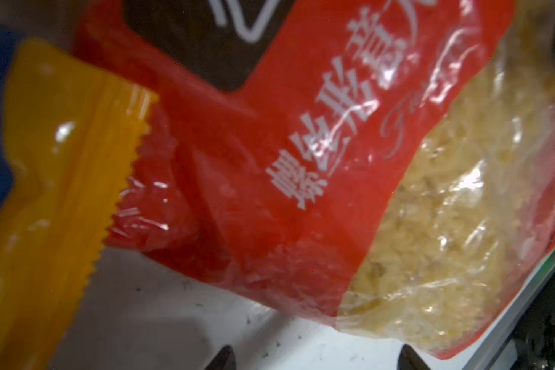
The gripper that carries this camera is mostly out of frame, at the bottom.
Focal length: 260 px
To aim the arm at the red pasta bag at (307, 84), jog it 0.1 cm left and 8.5 cm up.
